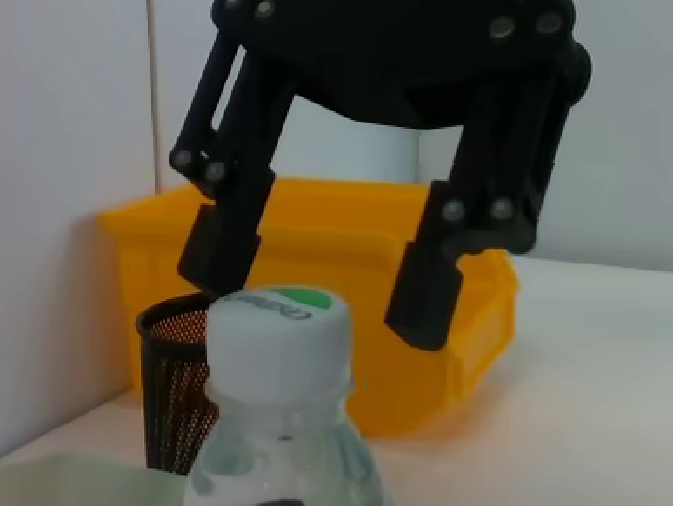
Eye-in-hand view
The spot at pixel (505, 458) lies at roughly 22.3 inches from the camera.
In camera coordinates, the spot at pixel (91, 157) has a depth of 24.6 inches.
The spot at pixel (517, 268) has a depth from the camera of 36.6 inches.
